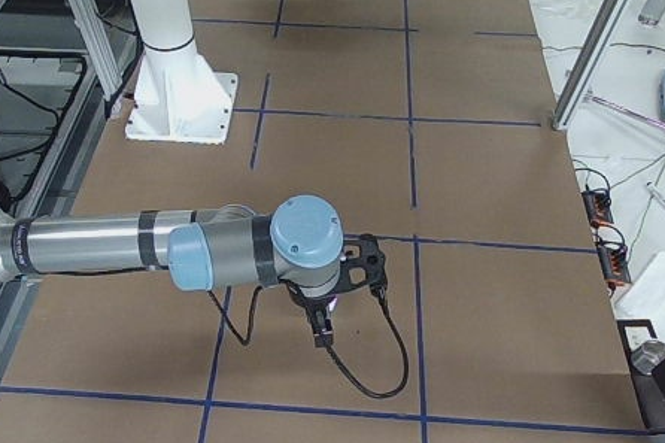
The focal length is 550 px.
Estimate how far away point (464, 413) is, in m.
1.012
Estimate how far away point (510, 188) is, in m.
1.327
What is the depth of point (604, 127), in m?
1.596
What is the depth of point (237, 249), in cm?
60.0
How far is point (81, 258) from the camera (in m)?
0.726
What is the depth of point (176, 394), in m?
1.031
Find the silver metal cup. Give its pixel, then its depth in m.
(649, 354), 1.100 m
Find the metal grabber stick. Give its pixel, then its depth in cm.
(631, 114), 163.0 cm
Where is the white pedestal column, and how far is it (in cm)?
(176, 96), 137.1 cm
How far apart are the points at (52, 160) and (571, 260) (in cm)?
210.6
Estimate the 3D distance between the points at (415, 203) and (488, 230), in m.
0.178
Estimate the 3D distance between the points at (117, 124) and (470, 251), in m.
0.958
